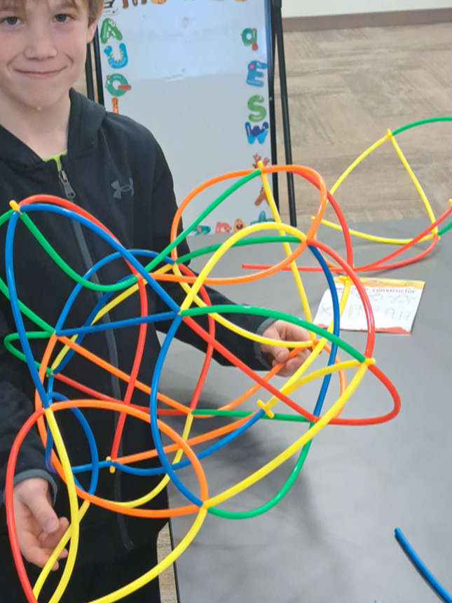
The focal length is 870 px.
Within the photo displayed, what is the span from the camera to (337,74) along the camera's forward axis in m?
4.09

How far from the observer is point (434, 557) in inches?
26.0

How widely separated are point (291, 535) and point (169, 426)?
178 mm

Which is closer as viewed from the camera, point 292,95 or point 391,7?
point 292,95

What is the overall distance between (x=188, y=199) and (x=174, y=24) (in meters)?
1.72

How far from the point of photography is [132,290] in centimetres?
69

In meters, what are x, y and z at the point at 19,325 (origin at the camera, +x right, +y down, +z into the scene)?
(-0.14, 0.02, 0.59)

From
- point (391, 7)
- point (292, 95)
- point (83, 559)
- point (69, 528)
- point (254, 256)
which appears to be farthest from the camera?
point (391, 7)

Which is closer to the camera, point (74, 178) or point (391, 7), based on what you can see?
point (74, 178)

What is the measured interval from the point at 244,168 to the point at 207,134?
0.15 metres

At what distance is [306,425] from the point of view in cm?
81

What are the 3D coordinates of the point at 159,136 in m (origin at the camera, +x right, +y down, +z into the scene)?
(-0.19, -0.47, 2.45)

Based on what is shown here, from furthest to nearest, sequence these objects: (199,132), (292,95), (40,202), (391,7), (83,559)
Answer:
1. (391,7)
2. (292,95)
3. (199,132)
4. (83,559)
5. (40,202)

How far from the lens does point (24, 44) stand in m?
0.78

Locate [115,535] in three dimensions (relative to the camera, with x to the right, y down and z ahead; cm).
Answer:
(-12, 25, 91)

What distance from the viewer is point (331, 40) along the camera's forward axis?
4.69m

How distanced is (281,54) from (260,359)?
62.6 inches

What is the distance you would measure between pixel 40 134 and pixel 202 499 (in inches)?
15.6

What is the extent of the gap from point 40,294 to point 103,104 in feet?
5.59

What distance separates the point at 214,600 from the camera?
632mm

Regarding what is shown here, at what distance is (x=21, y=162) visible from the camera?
812 millimetres

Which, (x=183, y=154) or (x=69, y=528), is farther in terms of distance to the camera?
(x=183, y=154)

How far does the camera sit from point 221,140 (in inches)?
97.9
